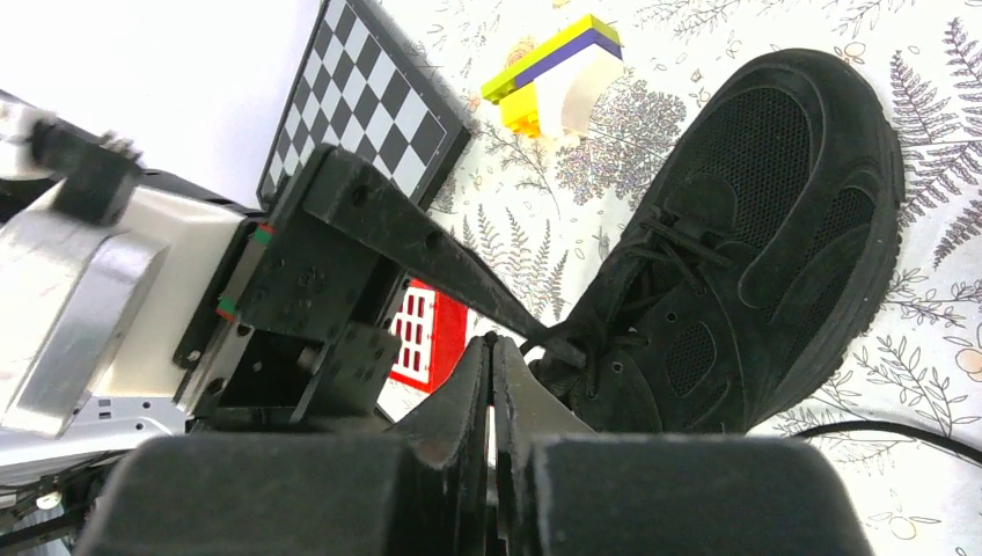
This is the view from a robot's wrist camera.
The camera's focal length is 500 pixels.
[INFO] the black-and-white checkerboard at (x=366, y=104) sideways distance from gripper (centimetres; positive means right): -12.7
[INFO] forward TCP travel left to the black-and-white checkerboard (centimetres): 37.0
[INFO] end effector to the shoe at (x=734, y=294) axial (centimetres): 4.1
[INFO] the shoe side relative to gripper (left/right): right
